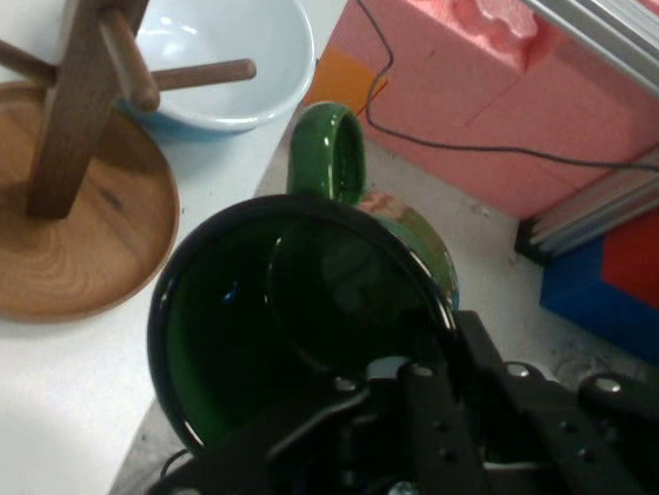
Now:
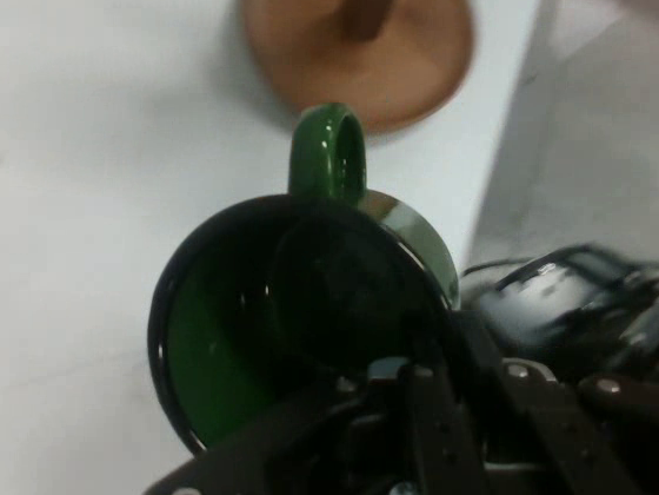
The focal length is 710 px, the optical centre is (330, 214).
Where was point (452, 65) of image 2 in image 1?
[150, 256]
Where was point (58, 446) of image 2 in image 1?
out of view
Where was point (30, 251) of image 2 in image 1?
out of view
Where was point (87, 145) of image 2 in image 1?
out of view
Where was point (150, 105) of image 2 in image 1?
out of view
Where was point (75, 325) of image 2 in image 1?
out of view
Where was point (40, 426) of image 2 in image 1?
out of view
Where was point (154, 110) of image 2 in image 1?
out of view
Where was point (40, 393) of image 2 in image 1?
out of view
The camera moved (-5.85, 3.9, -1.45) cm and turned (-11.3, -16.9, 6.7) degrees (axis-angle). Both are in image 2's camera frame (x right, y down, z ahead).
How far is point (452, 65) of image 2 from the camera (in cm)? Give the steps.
Match in image 1: (150, 256)
Lens distortion: small
Corrected for the turn = (150, 256) rotated by (11.3, 16.9, -6.7) degrees = (361, 124)
Disparity in x = 361 - 452 = -91 px
Pixels from centre = 361 - 330 = 31 px
Depth = (focal length * move right - pixels from centre * move ahead) / disparity = (710 * (-5.85) - 31 * (-1.45)) / (-91) = (-4153.5 - (-44.95)) / (-91) = -4108.55 / (-91) = 45.1 cm
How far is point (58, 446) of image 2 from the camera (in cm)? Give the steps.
Match in image 1: out of view, so can't triangulate
Estimated depth ~ 37.8 cm
